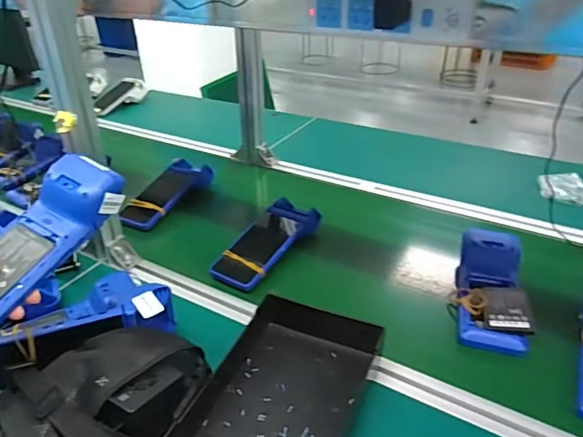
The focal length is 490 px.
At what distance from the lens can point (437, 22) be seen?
0.536 m

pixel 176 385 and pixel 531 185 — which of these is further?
pixel 531 185

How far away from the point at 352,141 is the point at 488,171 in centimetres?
35.8

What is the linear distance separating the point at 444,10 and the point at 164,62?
221.7 cm

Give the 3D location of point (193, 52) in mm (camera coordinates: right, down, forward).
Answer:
(-471, -795, 2321)

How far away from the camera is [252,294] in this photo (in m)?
0.740

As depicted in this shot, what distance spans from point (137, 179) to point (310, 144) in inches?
18.41

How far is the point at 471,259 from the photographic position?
2.564ft

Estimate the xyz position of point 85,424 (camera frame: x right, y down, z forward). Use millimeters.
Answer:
(-208, 208, 480)

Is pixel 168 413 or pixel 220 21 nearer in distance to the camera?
pixel 168 413

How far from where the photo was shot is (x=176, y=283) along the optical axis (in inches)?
30.61

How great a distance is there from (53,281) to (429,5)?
623 millimetres

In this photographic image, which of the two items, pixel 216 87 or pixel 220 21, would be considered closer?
pixel 220 21

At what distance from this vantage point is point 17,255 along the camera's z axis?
0.503 metres

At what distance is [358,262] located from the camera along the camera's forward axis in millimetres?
876

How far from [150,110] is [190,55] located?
3.027ft

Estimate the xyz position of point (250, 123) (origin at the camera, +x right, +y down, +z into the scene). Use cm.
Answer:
(-9.3, -21.0, 108.6)

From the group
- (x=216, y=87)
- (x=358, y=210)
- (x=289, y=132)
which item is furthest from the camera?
(x=216, y=87)

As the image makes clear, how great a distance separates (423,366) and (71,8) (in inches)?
25.54

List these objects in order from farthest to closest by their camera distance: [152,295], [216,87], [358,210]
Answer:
[216,87], [358,210], [152,295]

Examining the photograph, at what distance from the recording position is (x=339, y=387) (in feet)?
1.899

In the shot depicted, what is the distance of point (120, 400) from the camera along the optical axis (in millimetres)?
495

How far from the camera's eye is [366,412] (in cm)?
55.0
